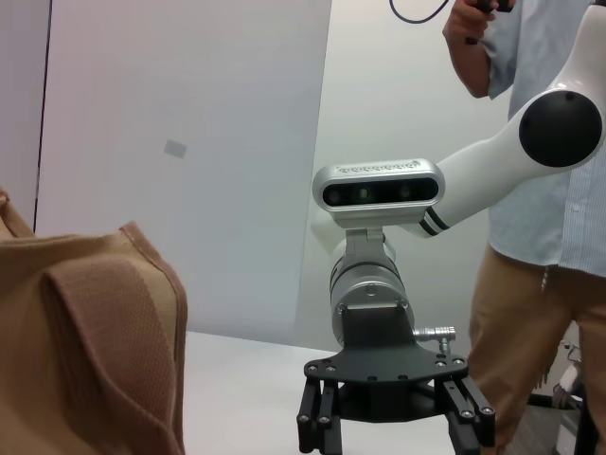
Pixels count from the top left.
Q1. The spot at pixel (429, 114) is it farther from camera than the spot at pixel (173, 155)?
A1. yes

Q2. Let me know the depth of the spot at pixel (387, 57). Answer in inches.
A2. about 75.0in

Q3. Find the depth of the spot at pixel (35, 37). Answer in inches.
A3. about 30.8in

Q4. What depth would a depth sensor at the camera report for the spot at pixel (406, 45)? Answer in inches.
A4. about 74.7in

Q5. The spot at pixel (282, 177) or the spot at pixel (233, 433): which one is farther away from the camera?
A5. the spot at pixel (282, 177)

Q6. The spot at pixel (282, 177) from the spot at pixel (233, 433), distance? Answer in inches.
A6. about 15.1in

